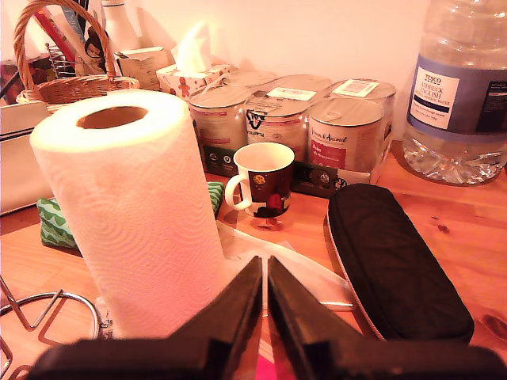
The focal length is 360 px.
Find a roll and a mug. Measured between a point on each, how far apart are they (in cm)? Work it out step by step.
Roll: at (135, 214), depth ≈ 24.6 cm
Mug: at (261, 178), depth ≈ 46.1 cm
Difference across the image ≈ 9.4 cm
Depth difference = 46.1 - 24.6 = 21.5 cm
Straight-line distance = √(difference across the image² + depth difference²) = √(9.4² + 21.5²) = 23.5 cm
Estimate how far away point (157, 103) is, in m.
0.269
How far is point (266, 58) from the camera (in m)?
0.693
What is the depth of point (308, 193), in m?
0.548
